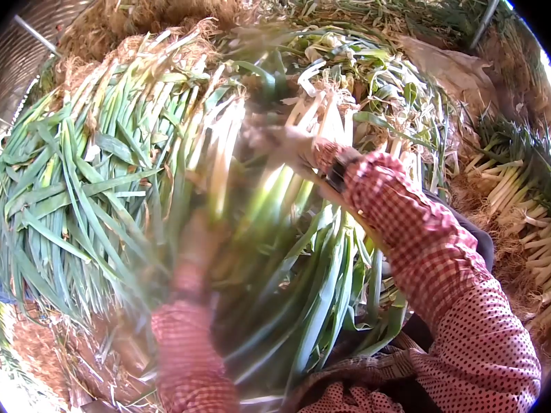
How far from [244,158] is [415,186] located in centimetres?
54.1

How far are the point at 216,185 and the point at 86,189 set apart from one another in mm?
310

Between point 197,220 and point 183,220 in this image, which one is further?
point 183,220

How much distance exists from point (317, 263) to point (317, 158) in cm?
17.5

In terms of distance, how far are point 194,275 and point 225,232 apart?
10.8 centimetres

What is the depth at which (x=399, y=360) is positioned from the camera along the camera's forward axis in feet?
0.62

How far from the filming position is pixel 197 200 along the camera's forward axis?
0.49 meters

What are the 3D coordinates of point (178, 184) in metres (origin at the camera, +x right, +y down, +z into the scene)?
(-0.219, -0.052, 0.446)

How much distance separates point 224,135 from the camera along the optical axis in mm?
496

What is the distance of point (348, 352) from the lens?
335mm

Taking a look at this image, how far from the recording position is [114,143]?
36.9 cm

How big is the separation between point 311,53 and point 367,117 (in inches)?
16.53

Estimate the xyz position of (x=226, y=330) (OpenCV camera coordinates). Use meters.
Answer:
(-0.091, 0.230, 0.341)

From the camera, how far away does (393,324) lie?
1.020 feet

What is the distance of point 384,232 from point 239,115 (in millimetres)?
457

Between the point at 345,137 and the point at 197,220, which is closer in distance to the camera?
the point at 197,220

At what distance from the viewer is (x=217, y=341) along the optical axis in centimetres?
33.5

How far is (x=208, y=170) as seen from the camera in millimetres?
502

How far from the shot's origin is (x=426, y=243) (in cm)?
19.0

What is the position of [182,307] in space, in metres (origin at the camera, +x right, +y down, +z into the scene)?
(-0.142, 0.153, 0.273)
